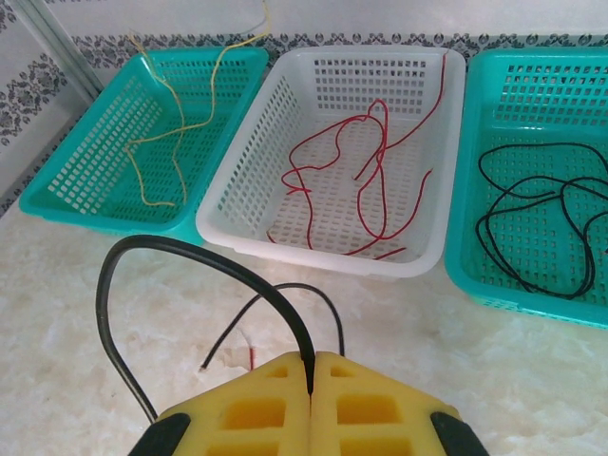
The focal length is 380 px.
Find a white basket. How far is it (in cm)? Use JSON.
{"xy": [317, 85], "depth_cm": 58.8}
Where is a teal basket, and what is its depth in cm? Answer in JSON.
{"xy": [87, 185], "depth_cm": 56.8}
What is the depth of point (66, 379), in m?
0.454
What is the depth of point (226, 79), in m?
0.630
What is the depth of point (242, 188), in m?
0.479
